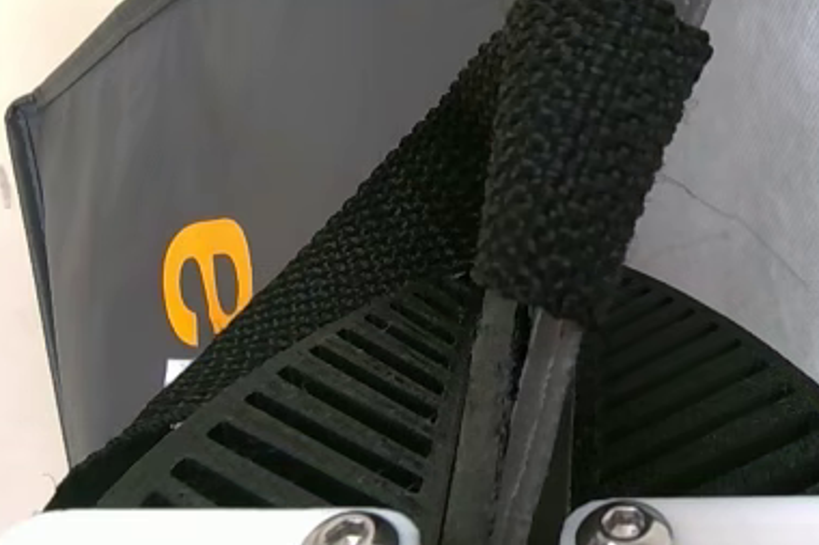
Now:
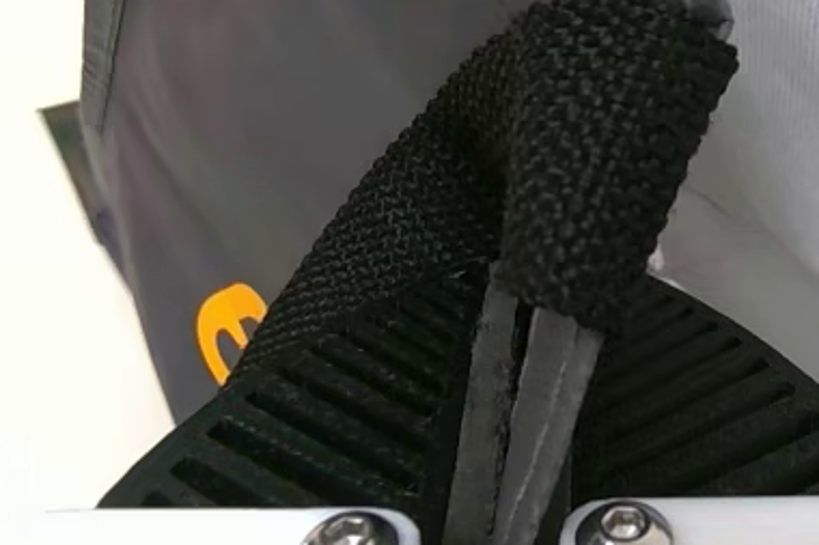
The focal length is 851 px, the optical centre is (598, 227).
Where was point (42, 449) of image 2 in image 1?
out of view
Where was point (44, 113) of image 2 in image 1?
out of view
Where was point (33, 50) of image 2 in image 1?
out of view
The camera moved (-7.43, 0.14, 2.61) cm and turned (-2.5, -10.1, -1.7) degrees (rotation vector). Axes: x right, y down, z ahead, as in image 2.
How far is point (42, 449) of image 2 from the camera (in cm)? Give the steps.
Same point in image 1: out of view, so can't triangulate
Depth by eye ≈ 37.1 cm
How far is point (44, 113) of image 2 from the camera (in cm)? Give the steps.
Same point in image 1: out of view, so can't triangulate
Depth by eye ≈ 39.8 cm
